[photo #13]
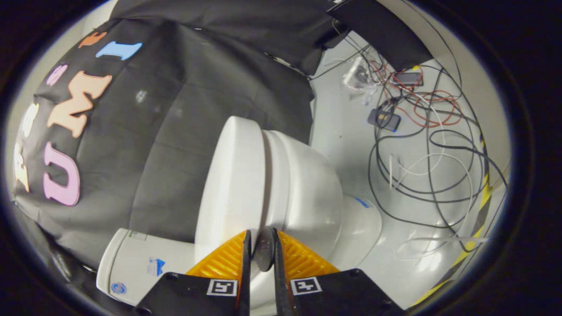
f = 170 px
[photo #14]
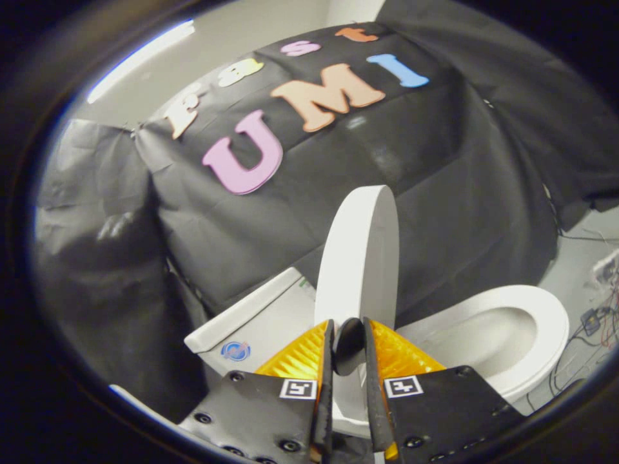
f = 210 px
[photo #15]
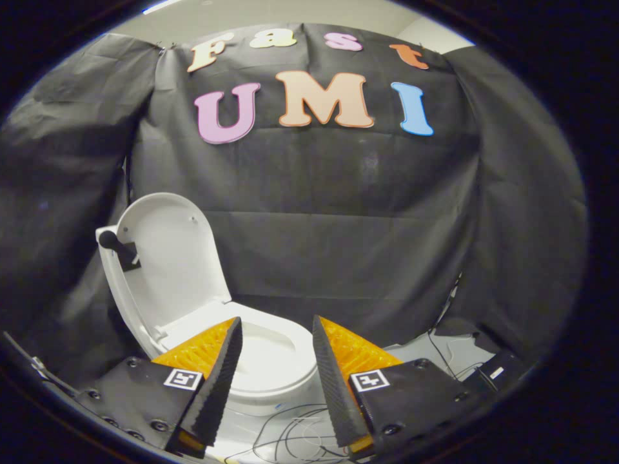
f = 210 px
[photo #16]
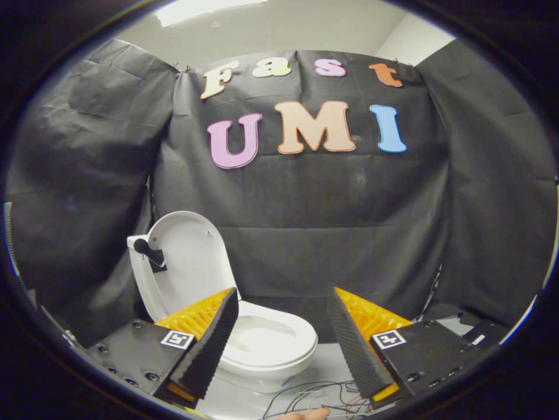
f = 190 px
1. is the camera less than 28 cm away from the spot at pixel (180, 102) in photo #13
Nope
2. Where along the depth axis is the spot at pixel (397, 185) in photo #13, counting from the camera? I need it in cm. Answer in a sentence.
The spot at pixel (397, 185) in photo #13 sits 37.7 cm from the camera.
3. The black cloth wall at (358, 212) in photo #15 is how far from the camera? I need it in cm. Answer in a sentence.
Looking through the camera, the black cloth wall at (358, 212) in photo #15 is about 74.6 cm away.
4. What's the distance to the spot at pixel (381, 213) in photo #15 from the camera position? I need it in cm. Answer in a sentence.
The z-distance from the camera to the spot at pixel (381, 213) in photo #15 is 74.2 cm.
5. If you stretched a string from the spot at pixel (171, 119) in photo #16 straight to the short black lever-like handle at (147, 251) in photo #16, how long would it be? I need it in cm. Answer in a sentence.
From the spot at pixel (171, 119) in photo #16 to the short black lever-like handle at (147, 251) in photo #16 it is 93.6 cm.
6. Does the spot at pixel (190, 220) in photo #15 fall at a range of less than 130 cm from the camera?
Yep
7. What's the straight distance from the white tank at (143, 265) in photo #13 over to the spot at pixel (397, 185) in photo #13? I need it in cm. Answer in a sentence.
The vector from the white tank at (143, 265) in photo #13 to the spot at pixel (397, 185) in photo #13 has a length of 70.7 cm.
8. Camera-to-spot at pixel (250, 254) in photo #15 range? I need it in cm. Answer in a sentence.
From the lens, the spot at pixel (250, 254) in photo #15 is about 79.5 cm away.
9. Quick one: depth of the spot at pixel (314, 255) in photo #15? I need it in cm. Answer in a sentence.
The distance between the camera and the spot at pixel (314, 255) in photo #15 comes out to 78.8 cm.
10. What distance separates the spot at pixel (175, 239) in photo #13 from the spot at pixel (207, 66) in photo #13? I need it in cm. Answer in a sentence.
Between the spot at pixel (175, 239) in photo #13 and the spot at pixel (207, 66) in photo #13, the distance is 91.3 cm.
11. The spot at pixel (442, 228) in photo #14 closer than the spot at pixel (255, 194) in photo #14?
Yep
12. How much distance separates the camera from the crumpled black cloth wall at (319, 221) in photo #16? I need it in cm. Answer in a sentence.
In camera coordinates, the crumpled black cloth wall at (319, 221) in photo #16 has a depth of 79.2 cm.
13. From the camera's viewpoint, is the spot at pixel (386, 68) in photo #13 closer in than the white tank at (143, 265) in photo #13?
Nope
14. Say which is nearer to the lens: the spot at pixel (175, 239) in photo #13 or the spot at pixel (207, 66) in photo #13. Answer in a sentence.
Between the spot at pixel (175, 239) in photo #13 and the spot at pixel (207, 66) in photo #13, the lens is nearest to the spot at pixel (175, 239) in photo #13.
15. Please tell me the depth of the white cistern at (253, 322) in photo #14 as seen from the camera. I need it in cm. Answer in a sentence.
The white cistern at (253, 322) in photo #14 has a depth from the camera of 33.0 cm.
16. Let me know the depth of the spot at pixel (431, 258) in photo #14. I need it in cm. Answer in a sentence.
The camera sees the spot at pixel (431, 258) in photo #14 at a depth of 59.4 cm.
